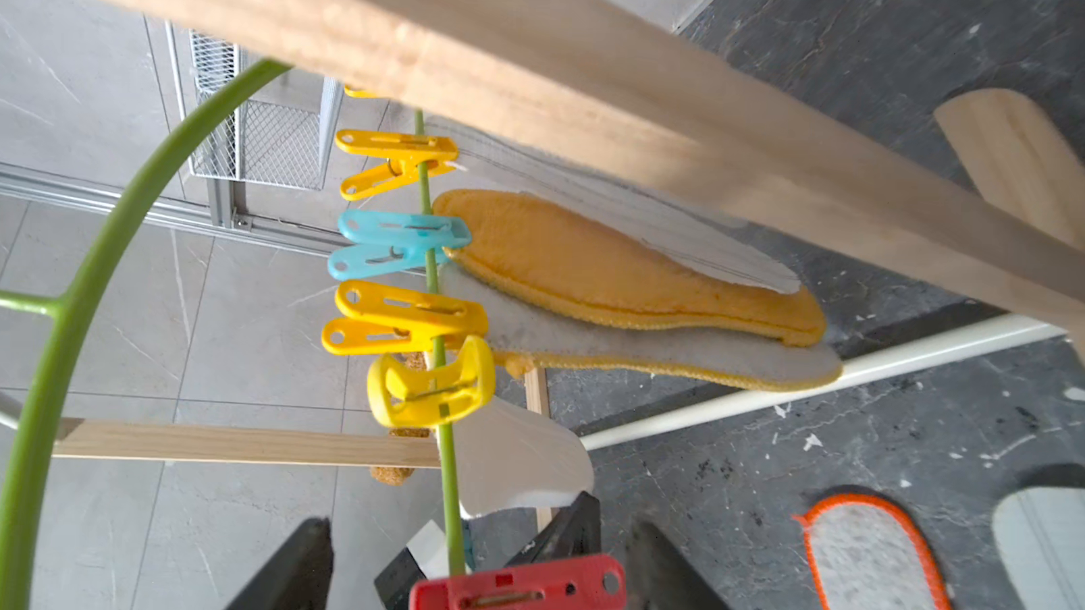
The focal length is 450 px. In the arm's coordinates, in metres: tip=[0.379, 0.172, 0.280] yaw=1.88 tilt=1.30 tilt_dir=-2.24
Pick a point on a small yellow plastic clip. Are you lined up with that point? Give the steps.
Small yellow plastic clip: at (396, 320)
Going straight down, the gripper lands at: (1034, 540)
Error right in the picture ≈ -0.048 m
Error up in the picture ≈ 0.063 m
Picture right, in the arm's axes = (cos(yaw), sin(yaw)) = (cos(1.88), sin(1.88)) = (-0.304, 0.953)
Picture up, in the arm's axes = (-sin(yaw), cos(yaw)) = (-0.953, -0.304)
Move = error right × picture right + error up × picture up = -0.048 × (-0.304, 0.953) + 0.063 × (-0.953, -0.304) = (-0.045, -0.065) m
Goal = tip + move = (0.379, 0.172) + (-0.045, -0.065) = (0.334, 0.107) m
Length of the move = √((-0.045)² + (-0.065)²) = 0.079 m
Lined up (within 0.02 m)? 0.079 ≥ 0.02, so no
